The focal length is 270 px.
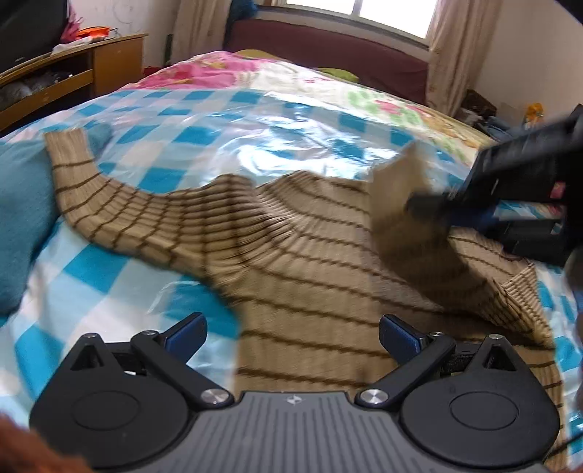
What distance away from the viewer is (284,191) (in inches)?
11.56

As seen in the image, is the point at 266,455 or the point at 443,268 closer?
the point at 266,455

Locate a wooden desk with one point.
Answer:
[55,73]

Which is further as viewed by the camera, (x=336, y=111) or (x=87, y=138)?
(x=336, y=111)

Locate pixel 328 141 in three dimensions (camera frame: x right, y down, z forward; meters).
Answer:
(0.059, -0.191, 0.437)

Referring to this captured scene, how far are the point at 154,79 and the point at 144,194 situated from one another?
0.68m

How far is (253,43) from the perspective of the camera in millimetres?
1725

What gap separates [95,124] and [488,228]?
1.857 feet

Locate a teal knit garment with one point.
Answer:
[18,218]

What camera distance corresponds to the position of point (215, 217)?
0.22 meters

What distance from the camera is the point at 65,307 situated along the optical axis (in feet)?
0.49

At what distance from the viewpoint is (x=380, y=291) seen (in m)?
0.23

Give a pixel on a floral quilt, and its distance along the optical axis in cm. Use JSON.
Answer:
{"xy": [364, 95], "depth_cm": 86.2}

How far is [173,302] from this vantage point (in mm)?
188

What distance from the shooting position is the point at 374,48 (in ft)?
5.26

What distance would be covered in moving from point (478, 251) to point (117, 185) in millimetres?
456

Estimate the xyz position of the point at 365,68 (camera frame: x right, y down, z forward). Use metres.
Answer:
(0.556, -1.428, 1.702)

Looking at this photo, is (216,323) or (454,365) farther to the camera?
(216,323)

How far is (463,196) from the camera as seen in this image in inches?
4.58

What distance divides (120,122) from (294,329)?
457 millimetres
